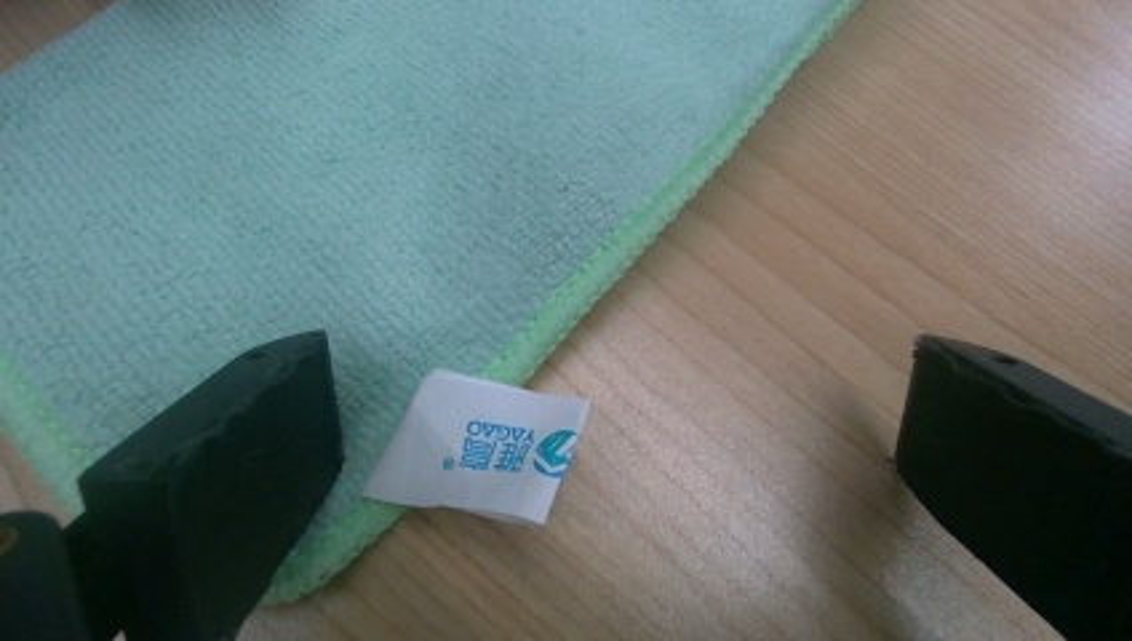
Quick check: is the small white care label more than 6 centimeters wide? No.
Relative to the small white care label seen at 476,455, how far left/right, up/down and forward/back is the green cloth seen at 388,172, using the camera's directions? Left by 2.1 centimeters, up by 4.9 centimeters, forward by 2.6 centimeters.
